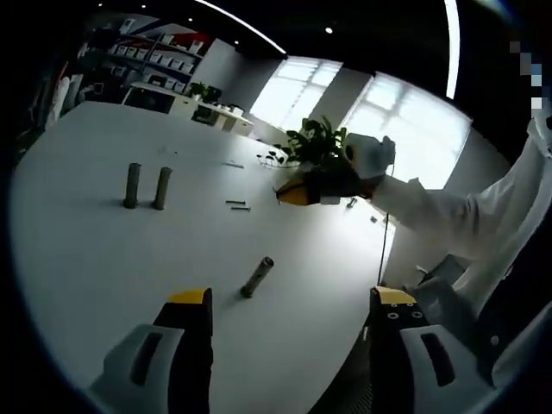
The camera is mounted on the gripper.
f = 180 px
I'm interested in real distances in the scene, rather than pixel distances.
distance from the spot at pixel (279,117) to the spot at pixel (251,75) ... 2.03m
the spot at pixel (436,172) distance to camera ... 1.79m
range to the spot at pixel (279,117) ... 3.41m
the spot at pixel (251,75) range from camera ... 3.91m
